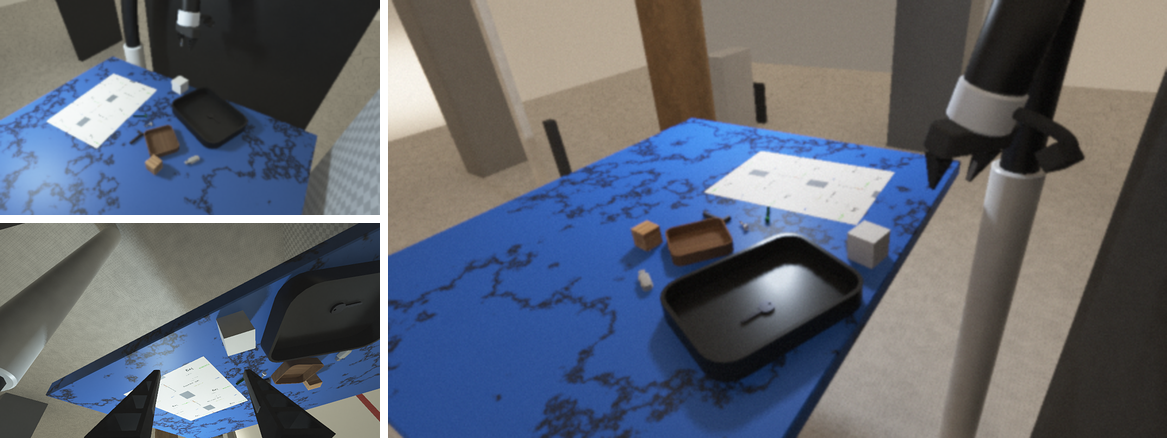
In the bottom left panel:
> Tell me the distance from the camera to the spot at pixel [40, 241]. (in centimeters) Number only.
82.2
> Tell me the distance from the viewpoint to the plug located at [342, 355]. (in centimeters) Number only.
34.6
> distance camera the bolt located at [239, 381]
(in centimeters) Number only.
37.6
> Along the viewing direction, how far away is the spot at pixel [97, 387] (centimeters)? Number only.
32.0
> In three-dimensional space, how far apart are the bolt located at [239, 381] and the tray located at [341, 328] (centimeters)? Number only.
22.6
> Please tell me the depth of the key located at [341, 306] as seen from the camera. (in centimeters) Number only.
24.3
